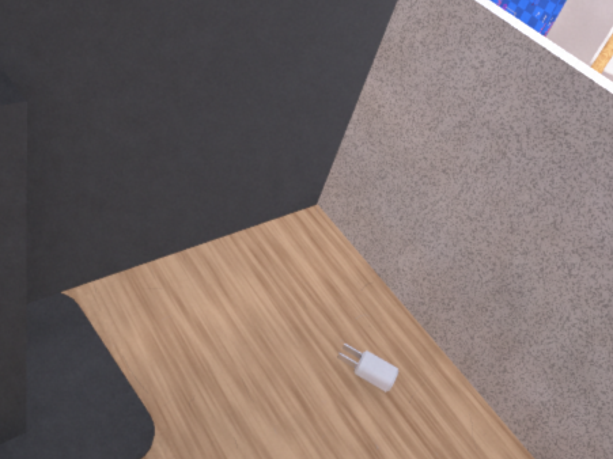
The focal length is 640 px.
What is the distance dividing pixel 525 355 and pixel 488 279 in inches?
3.46

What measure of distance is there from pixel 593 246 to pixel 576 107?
5.07 inches

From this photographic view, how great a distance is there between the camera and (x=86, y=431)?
44.5 centimetres

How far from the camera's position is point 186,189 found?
0.413 meters

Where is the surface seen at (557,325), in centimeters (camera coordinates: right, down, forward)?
(25.1, 9.6, 65.9)

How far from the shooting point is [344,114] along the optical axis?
18.83 inches

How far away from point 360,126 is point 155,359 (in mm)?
440

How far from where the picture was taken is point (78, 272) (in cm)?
39.6

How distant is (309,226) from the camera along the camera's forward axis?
0.701 metres

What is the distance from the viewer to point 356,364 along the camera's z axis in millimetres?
564

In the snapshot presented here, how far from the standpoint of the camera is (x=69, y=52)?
0.949ft

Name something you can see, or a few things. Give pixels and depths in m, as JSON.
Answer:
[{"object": "plug", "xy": [371, 368], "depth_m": 0.559}]

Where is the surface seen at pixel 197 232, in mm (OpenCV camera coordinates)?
(-78, 2, 455)

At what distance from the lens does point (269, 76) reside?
0.394 metres
